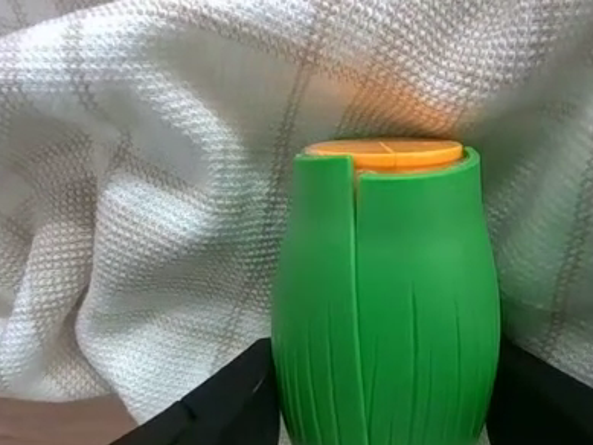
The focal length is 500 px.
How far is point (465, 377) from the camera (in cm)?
8.5
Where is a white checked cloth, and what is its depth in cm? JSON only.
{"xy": [83, 130], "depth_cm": 9.5}
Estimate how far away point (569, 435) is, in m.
0.072
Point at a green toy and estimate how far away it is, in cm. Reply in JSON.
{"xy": [387, 302], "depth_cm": 7.9}
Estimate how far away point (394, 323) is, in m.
0.080
